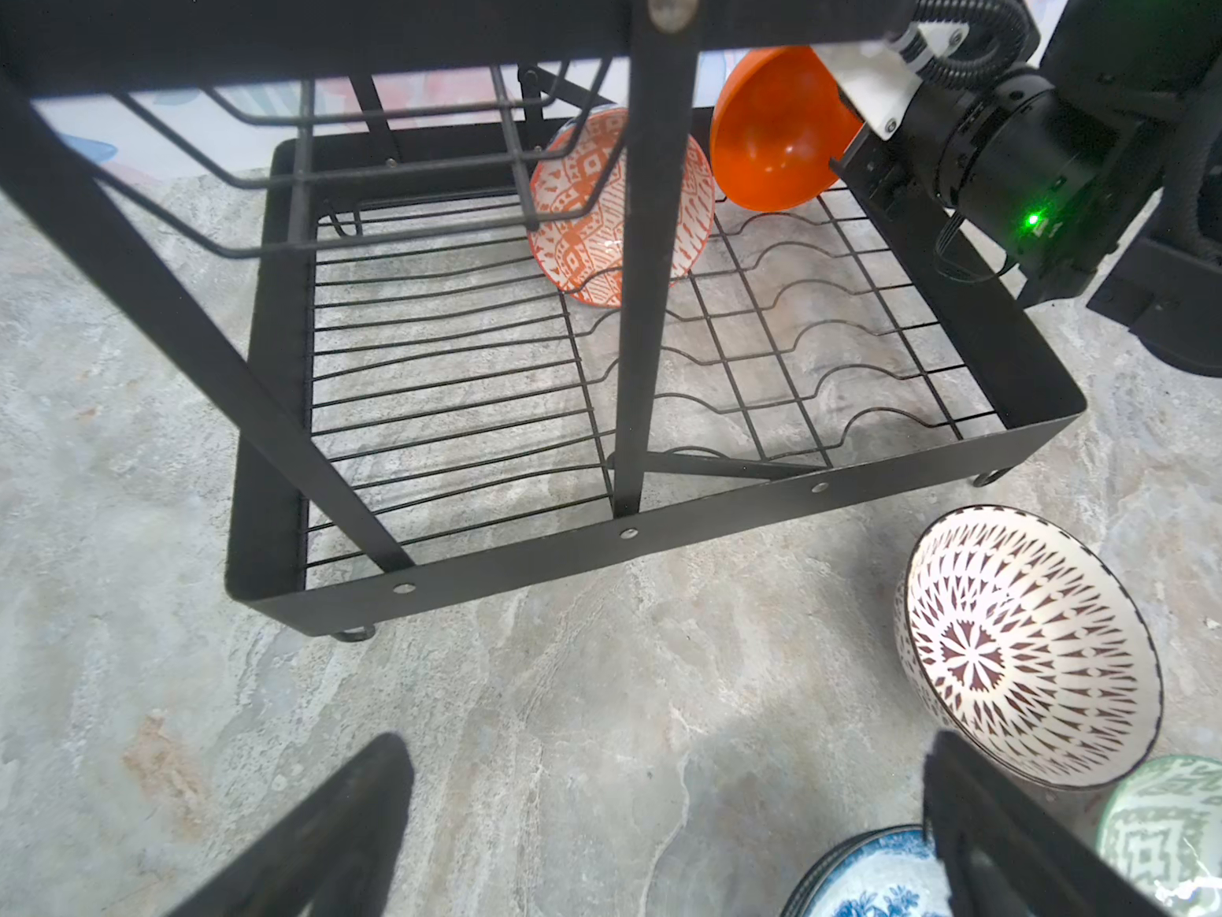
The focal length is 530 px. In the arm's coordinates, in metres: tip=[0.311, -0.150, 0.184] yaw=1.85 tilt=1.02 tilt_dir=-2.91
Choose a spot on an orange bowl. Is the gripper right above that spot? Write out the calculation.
Orange bowl: pixel (775, 134)
Where the gripper would land: (633, 791)
Gap right in the image ≈ 0.089 m
Gap up in the image ≈ 0.368 m
Image right, in the arm's axes = (cos(yaw), sin(yaw)) = (cos(1.85), sin(1.85)) = (-0.276, 0.961)
Image up, in the arm's axes = (-sin(yaw), cos(yaw)) = (-0.961, -0.276)
Move = gap right × image right + gap up × image up = 0.089 × (-0.276, 0.961) + 0.368 × (-0.961, -0.276) = (-0.378, -0.016) m
Target = tip + move = (0.311, -0.150) + (-0.378, -0.016) = (-0.067, -0.166) m
Distance to move = √((-0.378)² + (-0.016)²) = 0.378 m
Lined up (within 0.02 m)? 0.378 ≥ 0.02, so no
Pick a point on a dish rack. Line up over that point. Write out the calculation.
Dish rack: pixel (726, 512)
Where the gripper would land: (633, 791)
Gap right in the image ≈ 0.038 m
Gap up in the image ≈ 0.101 m
Image right, in the arm's axes = (cos(yaw), sin(yaw)) = (cos(1.85), sin(1.85)) = (-0.276, 0.961)
Image up, in the arm's axes = (-sin(yaw), cos(yaw)) = (-0.961, -0.276)
Move = gap right × image right + gap up × image up = 0.038 × (-0.276, 0.961) + 0.101 × (-0.961, -0.276) = (-0.108, 0.009) m
Target = tip + move = (0.311, -0.150) + (-0.108, 0.009) = (0.203, -0.141) m
Distance to move = √((-0.108)² + 0.009²) = 0.108 m
Already lined up (within 0.02 m)? 0.108 ≥ 0.02, so no
